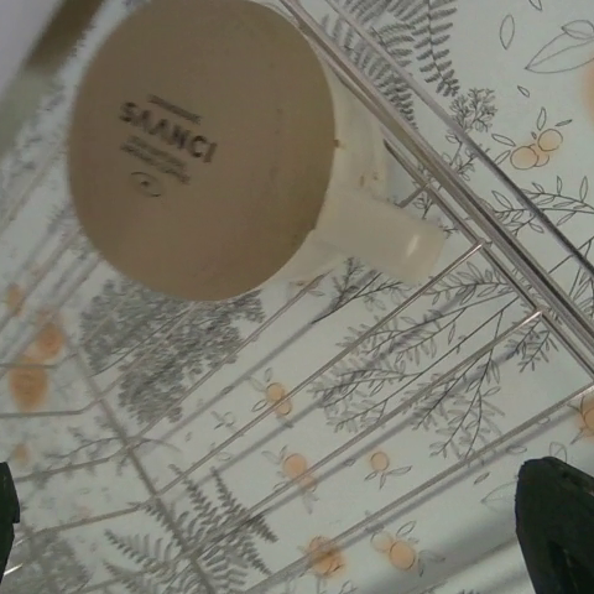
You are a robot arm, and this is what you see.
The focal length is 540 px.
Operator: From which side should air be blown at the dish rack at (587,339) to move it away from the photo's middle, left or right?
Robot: Left.
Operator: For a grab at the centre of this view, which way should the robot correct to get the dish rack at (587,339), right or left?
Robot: Right.
